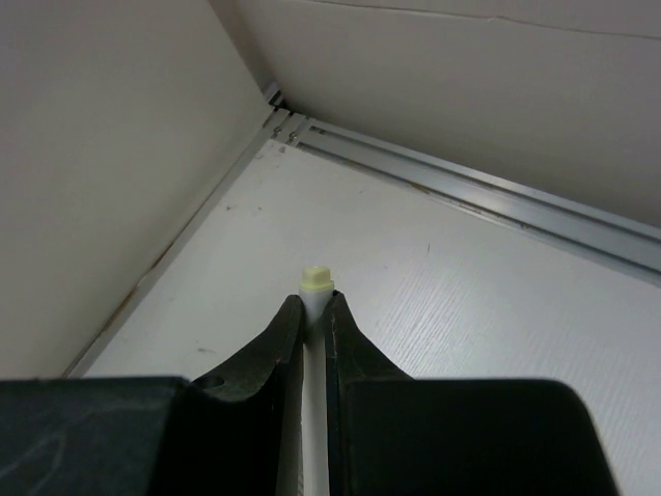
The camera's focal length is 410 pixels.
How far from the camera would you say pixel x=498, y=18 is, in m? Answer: 0.298 m.
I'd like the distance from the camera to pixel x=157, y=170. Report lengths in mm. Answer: 484 mm.
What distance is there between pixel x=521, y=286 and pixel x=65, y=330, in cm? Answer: 49.1 cm.
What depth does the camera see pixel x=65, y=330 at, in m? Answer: 0.471 m.
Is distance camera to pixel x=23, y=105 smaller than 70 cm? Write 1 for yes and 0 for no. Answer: 1
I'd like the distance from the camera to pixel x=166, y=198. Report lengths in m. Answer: 0.508 m.
